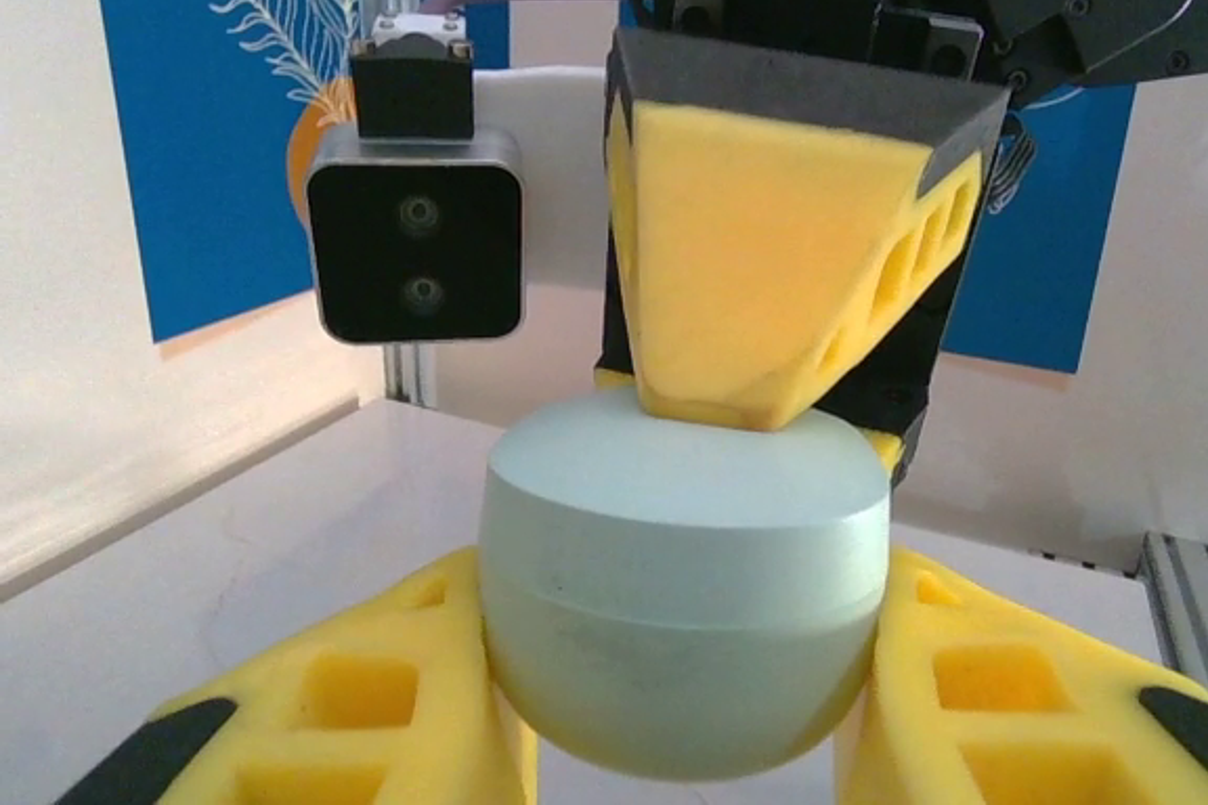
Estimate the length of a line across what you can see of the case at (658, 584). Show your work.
Actual size ≈ 3.6 cm
Edges: (479, 561), (876, 614)
Apparent size = √((876 − 479)² + (614 − 561)²) = 401 px
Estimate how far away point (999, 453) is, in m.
0.703
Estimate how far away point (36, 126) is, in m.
0.527
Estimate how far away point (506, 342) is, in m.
0.865
